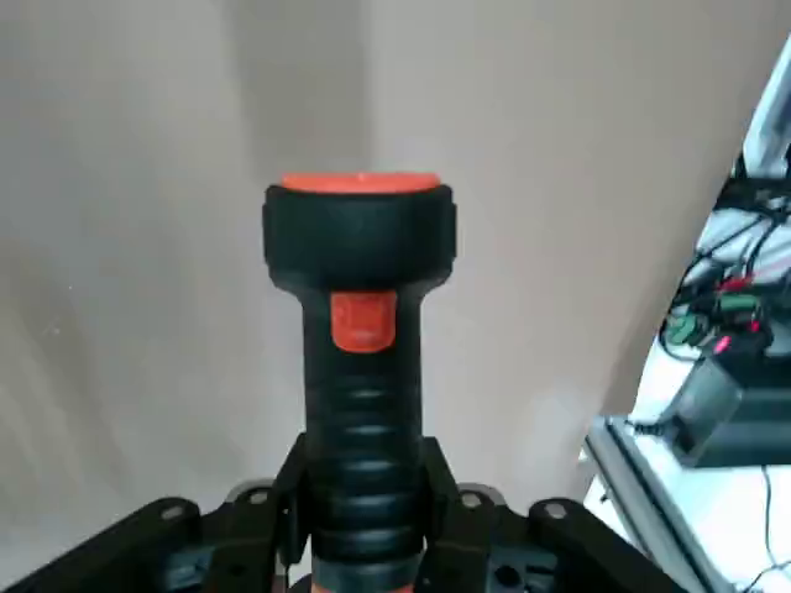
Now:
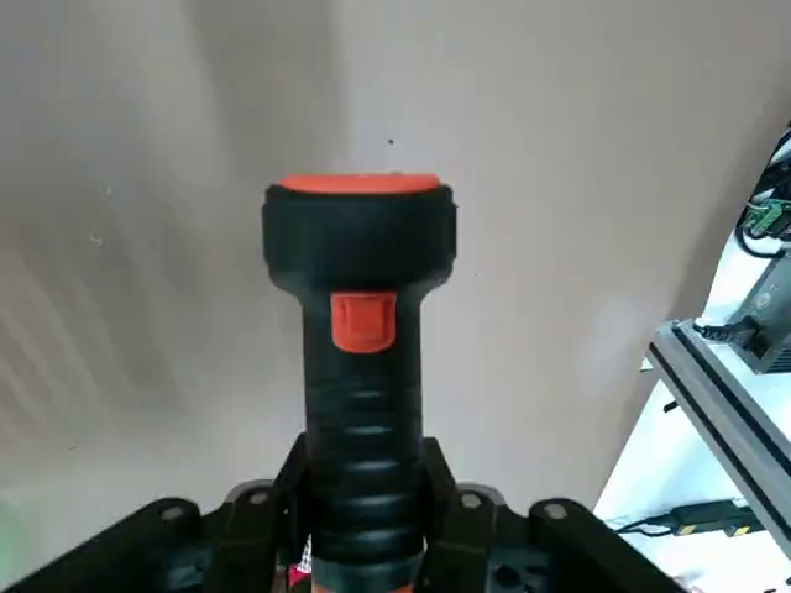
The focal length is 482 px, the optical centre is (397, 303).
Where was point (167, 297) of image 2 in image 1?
[122, 383]
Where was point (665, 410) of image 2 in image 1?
[601, 501]
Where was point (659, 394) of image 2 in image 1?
[596, 486]
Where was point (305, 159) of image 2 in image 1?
[258, 268]
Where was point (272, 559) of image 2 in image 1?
on the gripper
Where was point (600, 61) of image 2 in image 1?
[523, 195]
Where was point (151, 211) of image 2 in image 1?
[111, 308]
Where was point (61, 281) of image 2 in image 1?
[18, 366]
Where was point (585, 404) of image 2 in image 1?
[528, 490]
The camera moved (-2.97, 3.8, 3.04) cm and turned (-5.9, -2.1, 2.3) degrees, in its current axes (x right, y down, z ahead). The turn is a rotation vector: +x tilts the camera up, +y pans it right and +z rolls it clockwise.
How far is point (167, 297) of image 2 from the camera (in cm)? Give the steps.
Same point in image 1: (122, 383)
Lens distortion: small
Without the rotation = (122, 383) rotated by (5.9, 2.1, -2.3) degrees = (151, 342)
Parallax in y = 342 - 297 = 45 px
Pixels from centre = 342 - 303 = 39 px
Depth = (focal length * move down - pixels from centre * move ahead) / parallax = (482 * 3.8 - 39 * 3.04) / 45 = (1831.6 - 118.56) / 45 = 1713.04 / 45 = 38.1 cm
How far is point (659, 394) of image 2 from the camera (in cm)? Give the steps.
Same point in image 1: (596, 486)
Lens distortion: small
Without the rotation = (596, 486) rotated by (5.9, 2.1, -2.3) degrees = (616, 425)
Parallax in x = 616 - 659 = -43 px
Pixels from centre = 616 - 397 = 219 px
Depth = (focal length * move right - pixels from centre * move ahead) / parallax = (482 * (-2.97) - 219 * 3.04) / (-43) = (-1431.54 - 665.76) / (-43) = -2097.3 / (-43) = 48.8 cm
